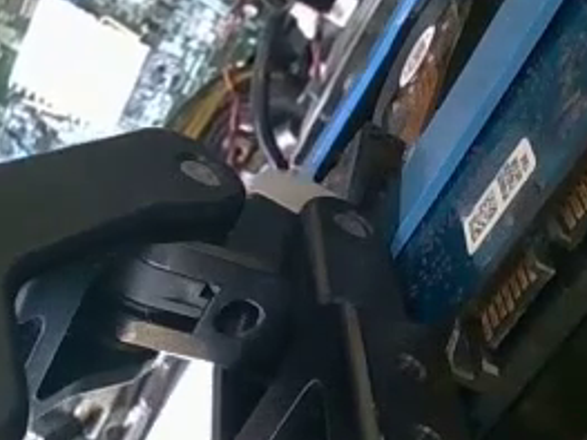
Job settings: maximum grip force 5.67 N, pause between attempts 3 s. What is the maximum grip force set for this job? The maximum grip force is set to 5.67 N.
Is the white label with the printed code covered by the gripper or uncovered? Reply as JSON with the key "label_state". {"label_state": "uncovered"}
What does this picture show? A close-up from a gripper's camera shows black jaw parts in front of blue circuit boards, cables and other electronics.
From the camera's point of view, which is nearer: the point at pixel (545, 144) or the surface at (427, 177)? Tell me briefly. The point at pixel (545, 144), it seems.
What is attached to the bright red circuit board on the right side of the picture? The circuit board on the right is blue, not red, and it has a white label with a printed code on it.
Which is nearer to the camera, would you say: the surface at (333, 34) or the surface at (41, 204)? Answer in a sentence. Pretty sure it's the surface at (41, 204).
